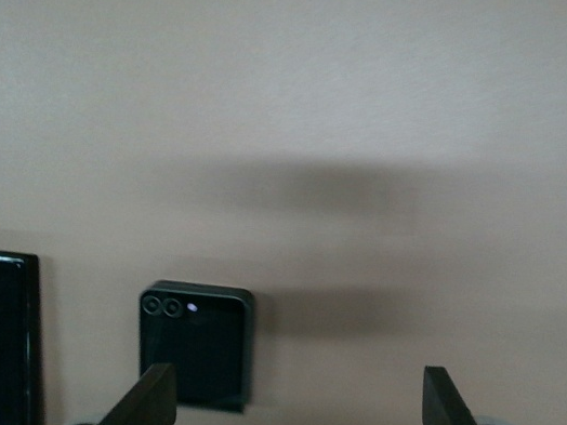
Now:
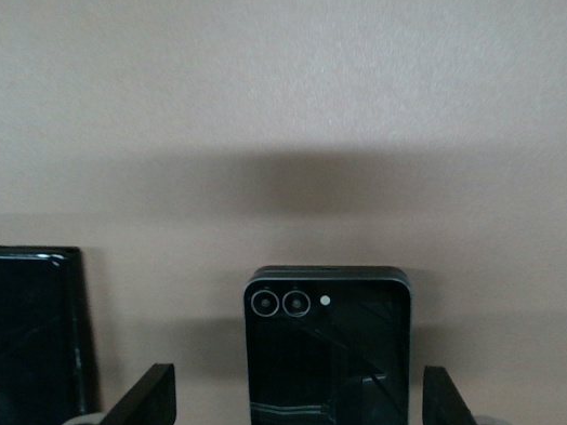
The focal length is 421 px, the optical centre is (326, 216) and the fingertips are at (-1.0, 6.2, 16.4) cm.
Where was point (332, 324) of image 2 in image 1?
[192, 323]
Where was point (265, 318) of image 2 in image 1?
[151, 315]
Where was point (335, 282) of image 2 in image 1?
[196, 296]
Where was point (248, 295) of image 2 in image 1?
[141, 298]
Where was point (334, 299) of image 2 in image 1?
[198, 306]
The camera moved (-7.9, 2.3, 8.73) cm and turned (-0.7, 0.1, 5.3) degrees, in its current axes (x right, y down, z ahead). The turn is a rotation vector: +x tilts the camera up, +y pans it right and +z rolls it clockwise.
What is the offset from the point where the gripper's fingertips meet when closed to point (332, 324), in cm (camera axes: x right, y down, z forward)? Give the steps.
Match in image 1: (192, 323)
Lens distortion: small
Corrected for the turn = (192, 323) rotated by (0.7, -0.1, -5.3) degrees = (202, 330)
Parallax in x = 202 - 332 = -130 px
Pixels from centre = 202 - 326 = -124 px
Depth = (focal length · move right - pixels from centre · move ahead) / parallax = (421 · (-7.9) - (-124) · 8.73) / (-130) = (-3325.9 - (-1082.52)) / (-130) = -2243.38 / (-130) = 17.3 cm
Right of the camera = (x - centre x) · depth / focal length = (332 - 326) · 17.3 / 421 = 0.2 cm
Down from the camera = (y - centre y) · depth / focal length = (324 - 216) · 17.3 / 421 = 4.4 cm
From the fingertips = (right, down, depth) - fingertips = (0.2, 4.4, 17.3) - (-1.0, 6.2, 16.4) = (1.2, -1.8, 0.9) cm
Between the fingers? maybe
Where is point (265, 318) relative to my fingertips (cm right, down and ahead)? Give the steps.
Match in image 1: (151, 315)
Lens distortion: small
Corrected for the turn = (151, 315) rotated by (0.7, -0.1, -5.3) degrees = (160, 325)
Parallax in x = 160 - 265 = -105 px
Pixels from centre = 160 - 326 = -166 px
Depth = (focal length · move right - pixels from centre · move ahead) / parallax = (421 · (-7.9) - (-166) · 8.73) / (-105) = (-3325.9 - (-1449.18)) / (-105) = -1876.72 / (-105) = 17.9 cm
Right of the camera = (x - centre x) · depth / focal length = (265 - 326) · 17.9 / 421 = -2.6 cm
Down from the camera = (y - centre y) · depth / focal length = (318 - 216) · 17.9 / 421 = 4.3 cm
From the fingertips = (right, down, depth) - fingertips = (-2.6, 4.3, 17.9) - (-1.0, 6.2, 16.4) = (-1.6, -1.9, 1.5) cm
Between the fingers? no
